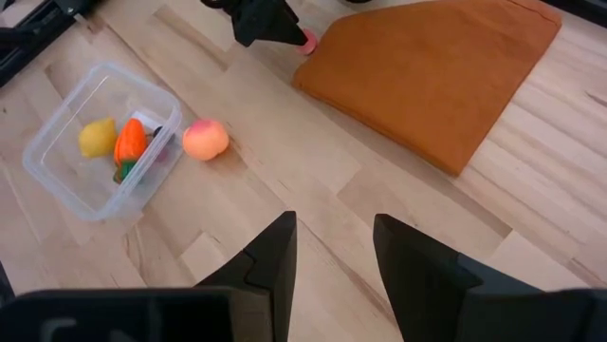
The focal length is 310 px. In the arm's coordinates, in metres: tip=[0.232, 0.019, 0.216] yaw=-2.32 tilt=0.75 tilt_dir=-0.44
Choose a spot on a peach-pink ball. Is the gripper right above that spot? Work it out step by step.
Peach-pink ball: at (205, 136)
Going straight down, the gripper lands at: (373, 264)
Offset right in the image ≈ -0.178 m
Offset up in the image ≈ 0.144 m
Image right, in the arm's axes = (cos(yaw), sin(yaw)) = (cos(-2.32), sin(-2.32)) = (-0.681, -0.732)
Image up, in the arm's axes = (-sin(yaw), cos(yaw)) = (0.732, -0.681)
Move = offset right × image right + offset up × image up = -0.178 × (-0.681, -0.732) + 0.144 × (0.732, -0.681) = (0.227, 0.032) m
Goal = tip + move = (0.232, 0.019) + (0.227, 0.032) = (0.459, 0.051) m
Distance to move = √(0.227² + 0.032²) = 0.229 m
Lined up (within 0.02 m)? 0.229 ≥ 0.02, so no
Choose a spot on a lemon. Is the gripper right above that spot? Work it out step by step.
Lemon: at (98, 137)
Going straight down, the gripper lands at: (373, 264)
Offset right in the image ≈ -0.341 m
Offset up in the image ≈ 0.164 m
Image right, in the arm's axes = (cos(yaw), sin(yaw)) = (cos(-2.32), sin(-2.32)) = (-0.681, -0.732)
Image up, in the arm's axes = (-sin(yaw), cos(yaw)) = (0.732, -0.681)
Move = offset right × image right + offset up × image up = -0.341 × (-0.681, -0.732) + 0.164 × (0.732, -0.681) = (0.352, 0.138) m
Goal = tip + move = (0.232, 0.019) + (0.352, 0.138) = (0.584, 0.157) m
Distance to move = √(0.352² + 0.138²) = 0.378 m
Lined up (within 0.02 m)? 0.378 ≥ 0.02, so no
